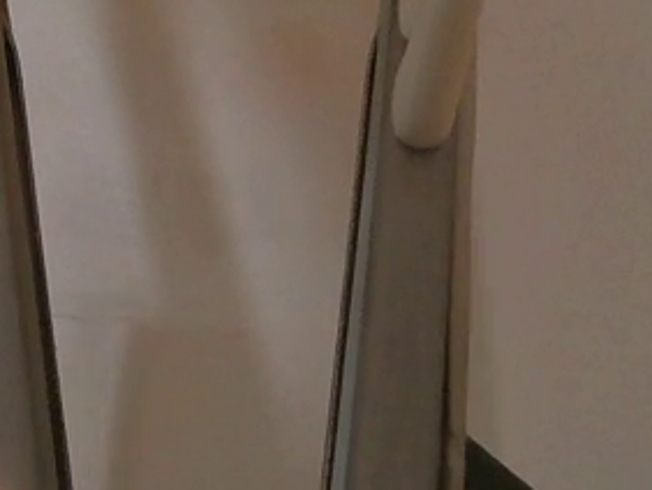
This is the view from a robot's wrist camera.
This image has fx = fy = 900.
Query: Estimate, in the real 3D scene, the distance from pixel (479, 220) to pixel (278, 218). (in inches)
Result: 2.3 in
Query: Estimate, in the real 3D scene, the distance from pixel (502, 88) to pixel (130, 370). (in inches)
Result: 5.1 in
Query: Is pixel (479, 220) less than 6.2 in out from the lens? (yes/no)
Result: no
